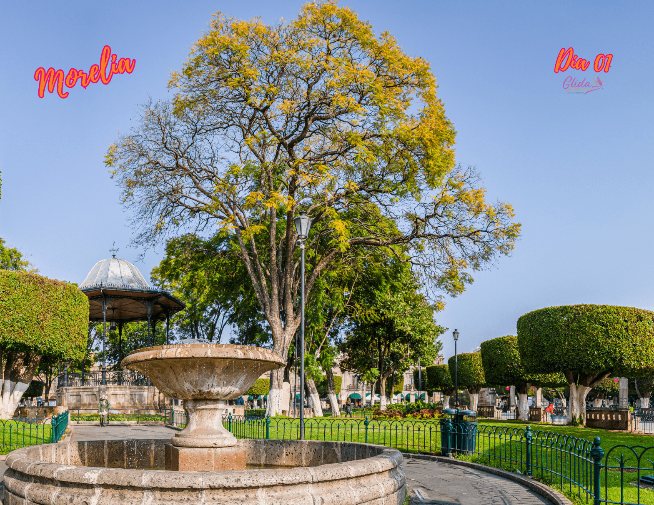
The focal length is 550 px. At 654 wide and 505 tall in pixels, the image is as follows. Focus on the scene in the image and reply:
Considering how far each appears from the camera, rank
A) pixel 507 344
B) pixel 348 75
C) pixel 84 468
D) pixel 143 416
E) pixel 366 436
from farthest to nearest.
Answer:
pixel 507 344 > pixel 143 416 > pixel 348 75 > pixel 366 436 > pixel 84 468

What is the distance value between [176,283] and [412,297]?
45.3 feet

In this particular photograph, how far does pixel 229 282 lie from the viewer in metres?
25.9

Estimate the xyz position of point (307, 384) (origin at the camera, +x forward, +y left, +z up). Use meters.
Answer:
(27.83, 0.99, -6.64)

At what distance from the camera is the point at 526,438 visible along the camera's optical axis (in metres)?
9.53

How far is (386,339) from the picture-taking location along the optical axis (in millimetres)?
35581

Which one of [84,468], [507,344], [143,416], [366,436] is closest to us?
[84,468]

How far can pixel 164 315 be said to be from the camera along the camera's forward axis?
33.1 m

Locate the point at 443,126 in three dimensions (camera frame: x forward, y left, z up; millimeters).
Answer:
(20509, -4290, 4640)

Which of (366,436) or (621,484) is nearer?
(621,484)

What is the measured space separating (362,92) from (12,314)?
15.7m

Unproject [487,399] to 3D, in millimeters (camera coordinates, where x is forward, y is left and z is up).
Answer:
(76062, -21967, -20173)

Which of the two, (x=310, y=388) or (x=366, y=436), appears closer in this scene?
(x=366, y=436)

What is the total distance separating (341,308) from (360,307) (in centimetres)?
144

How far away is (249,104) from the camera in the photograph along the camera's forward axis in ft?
65.0

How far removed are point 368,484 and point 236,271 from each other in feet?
63.0

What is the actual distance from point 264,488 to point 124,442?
5.18 metres

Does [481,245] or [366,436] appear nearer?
[366,436]

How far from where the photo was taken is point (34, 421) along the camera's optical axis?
19.4 metres

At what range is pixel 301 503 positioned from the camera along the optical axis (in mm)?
5591

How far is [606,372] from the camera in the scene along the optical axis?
25.5m

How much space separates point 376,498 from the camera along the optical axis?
20.8 ft

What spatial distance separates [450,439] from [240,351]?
23.5ft
